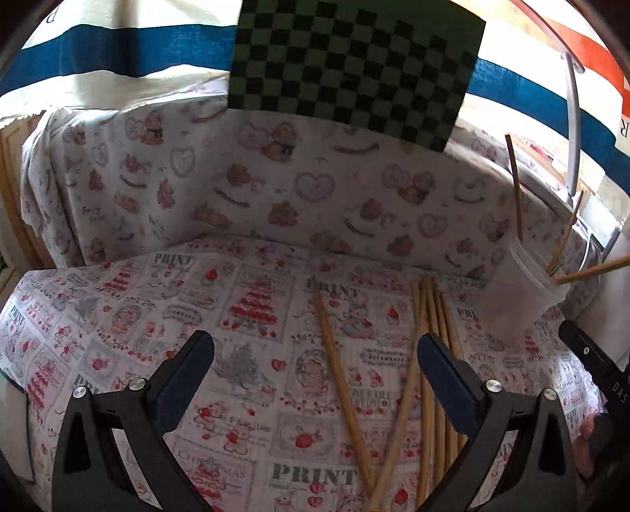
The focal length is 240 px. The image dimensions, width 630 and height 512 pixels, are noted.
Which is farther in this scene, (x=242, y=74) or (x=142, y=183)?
(x=142, y=183)

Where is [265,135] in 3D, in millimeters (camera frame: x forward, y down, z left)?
(181, -107, 40)

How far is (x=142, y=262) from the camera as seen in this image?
23.0cm

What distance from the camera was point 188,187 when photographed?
207 mm

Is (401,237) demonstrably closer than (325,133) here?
No

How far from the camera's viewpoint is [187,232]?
0.794ft

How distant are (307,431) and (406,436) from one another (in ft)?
0.24

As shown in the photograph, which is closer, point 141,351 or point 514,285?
point 141,351

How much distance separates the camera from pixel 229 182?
0.695 ft

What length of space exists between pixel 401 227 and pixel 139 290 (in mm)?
283

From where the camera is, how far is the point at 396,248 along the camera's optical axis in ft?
0.85

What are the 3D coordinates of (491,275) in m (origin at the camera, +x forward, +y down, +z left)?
(0.280, 0.018, -0.256)

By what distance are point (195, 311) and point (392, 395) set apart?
6.77 inches

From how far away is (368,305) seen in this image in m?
0.22

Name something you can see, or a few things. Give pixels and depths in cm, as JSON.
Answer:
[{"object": "green checkered board", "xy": [354, 67], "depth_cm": 12.2}]

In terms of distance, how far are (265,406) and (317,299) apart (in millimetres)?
106

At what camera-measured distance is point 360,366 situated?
175 millimetres

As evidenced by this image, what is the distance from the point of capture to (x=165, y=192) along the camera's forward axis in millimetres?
211
